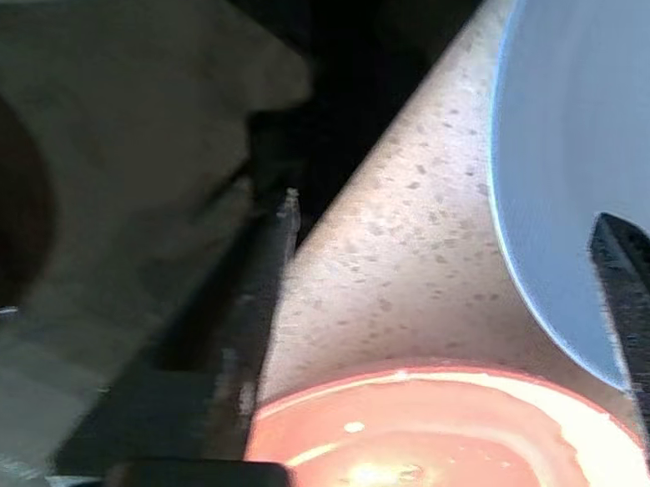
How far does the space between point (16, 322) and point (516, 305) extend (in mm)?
157

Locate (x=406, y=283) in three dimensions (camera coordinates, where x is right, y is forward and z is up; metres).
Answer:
(0.027, 0.175, -0.013)

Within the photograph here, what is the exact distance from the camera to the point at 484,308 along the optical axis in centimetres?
18.0

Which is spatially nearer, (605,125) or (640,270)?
(640,270)

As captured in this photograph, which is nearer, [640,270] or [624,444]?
[640,270]

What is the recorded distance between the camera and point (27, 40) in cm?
14.5

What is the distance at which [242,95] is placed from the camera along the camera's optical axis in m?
0.15

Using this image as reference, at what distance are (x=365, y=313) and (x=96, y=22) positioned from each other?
112mm

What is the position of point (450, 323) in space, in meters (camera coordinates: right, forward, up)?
(0.043, 0.182, -0.028)

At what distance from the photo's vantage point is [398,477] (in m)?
0.21

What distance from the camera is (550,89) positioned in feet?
0.51

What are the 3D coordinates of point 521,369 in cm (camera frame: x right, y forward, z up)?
(7.2, 19.0, -4.6)

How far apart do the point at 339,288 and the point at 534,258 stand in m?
0.06

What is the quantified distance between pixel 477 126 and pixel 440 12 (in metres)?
0.03

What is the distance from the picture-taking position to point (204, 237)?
0.17 meters

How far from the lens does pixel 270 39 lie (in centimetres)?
14.6

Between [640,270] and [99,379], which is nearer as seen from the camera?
[640,270]

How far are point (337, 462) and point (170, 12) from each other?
0.16m

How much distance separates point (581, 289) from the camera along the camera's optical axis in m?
0.17

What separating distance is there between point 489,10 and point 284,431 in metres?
0.15

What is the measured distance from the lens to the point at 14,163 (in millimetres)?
156
